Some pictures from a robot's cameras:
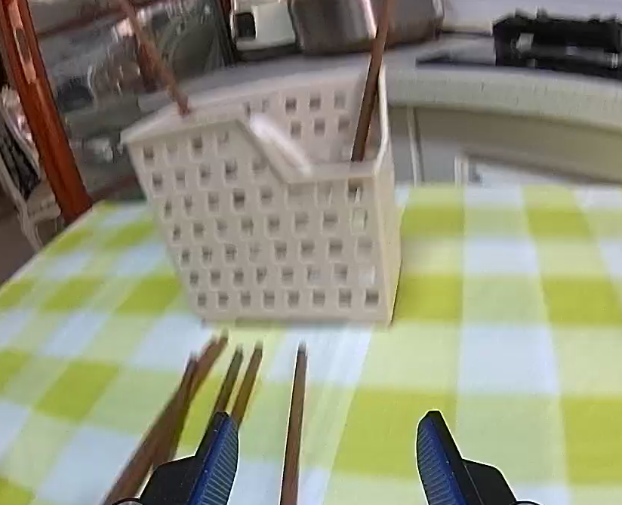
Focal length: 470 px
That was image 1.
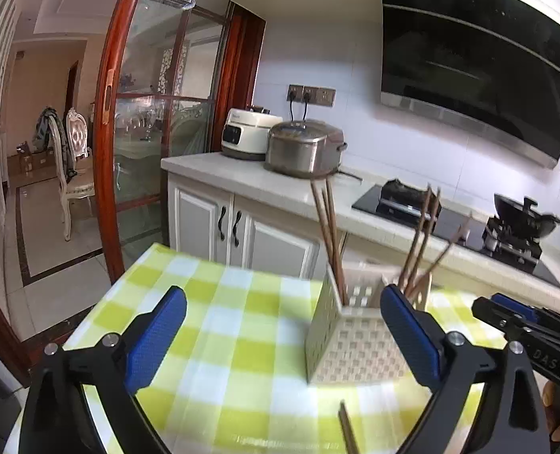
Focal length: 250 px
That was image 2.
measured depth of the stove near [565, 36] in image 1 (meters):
0.584
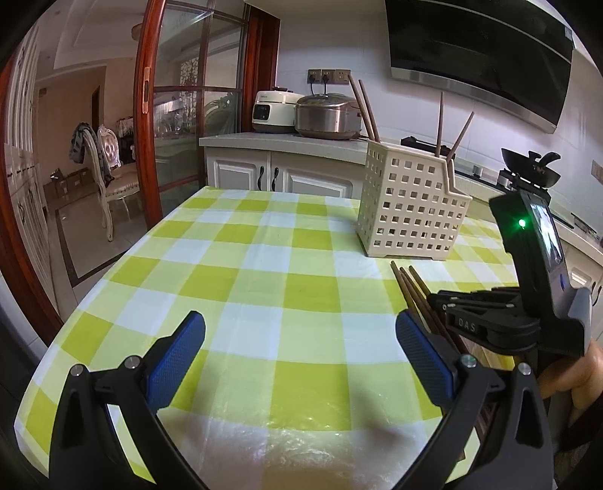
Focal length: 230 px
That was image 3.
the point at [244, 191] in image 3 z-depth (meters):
0.507
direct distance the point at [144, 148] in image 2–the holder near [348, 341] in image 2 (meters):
1.126
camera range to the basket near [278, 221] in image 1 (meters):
0.268
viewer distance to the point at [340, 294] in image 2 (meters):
0.264
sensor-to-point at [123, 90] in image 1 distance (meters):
1.221
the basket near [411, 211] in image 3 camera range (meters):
0.267
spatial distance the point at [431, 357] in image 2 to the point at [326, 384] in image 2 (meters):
0.254
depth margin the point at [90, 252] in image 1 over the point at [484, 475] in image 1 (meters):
0.422
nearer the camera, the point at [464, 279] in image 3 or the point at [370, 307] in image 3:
point at [370, 307] in image 3
